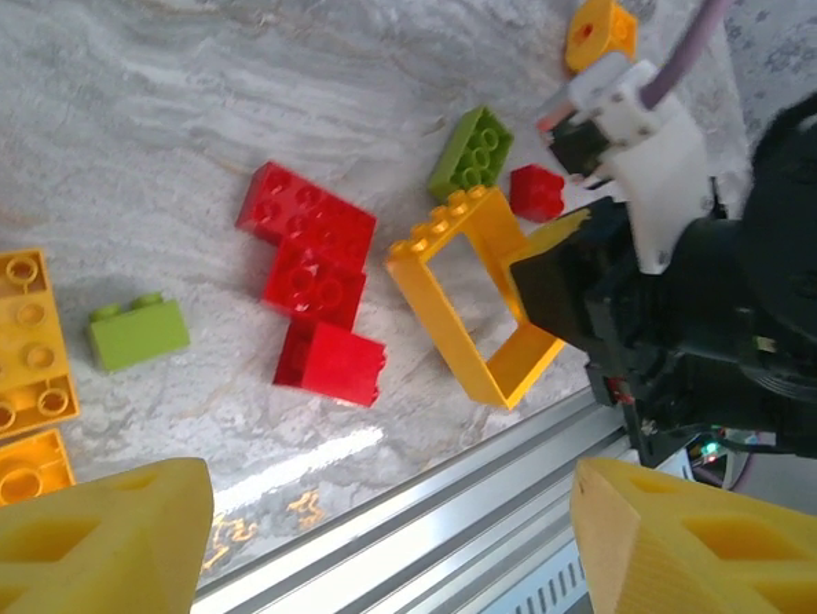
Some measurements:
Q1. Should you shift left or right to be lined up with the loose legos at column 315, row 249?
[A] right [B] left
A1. [B]

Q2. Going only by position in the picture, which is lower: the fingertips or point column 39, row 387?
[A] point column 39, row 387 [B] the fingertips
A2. [B]

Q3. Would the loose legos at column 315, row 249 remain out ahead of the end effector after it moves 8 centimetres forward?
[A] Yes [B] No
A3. [A]

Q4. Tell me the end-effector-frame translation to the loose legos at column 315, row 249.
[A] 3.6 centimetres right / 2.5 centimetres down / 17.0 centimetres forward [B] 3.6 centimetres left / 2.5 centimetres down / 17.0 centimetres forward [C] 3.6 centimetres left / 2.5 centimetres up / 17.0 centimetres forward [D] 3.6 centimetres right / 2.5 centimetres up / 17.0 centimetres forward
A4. [B]

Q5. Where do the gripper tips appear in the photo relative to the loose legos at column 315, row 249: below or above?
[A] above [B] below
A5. [B]

